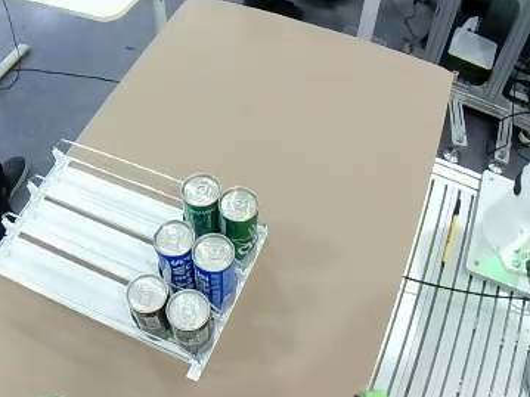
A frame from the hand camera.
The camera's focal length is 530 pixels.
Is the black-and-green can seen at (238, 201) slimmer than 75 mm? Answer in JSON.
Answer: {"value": true}
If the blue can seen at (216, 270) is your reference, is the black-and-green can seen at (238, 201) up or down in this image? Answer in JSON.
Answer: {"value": "up"}
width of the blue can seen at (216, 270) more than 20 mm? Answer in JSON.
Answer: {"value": true}
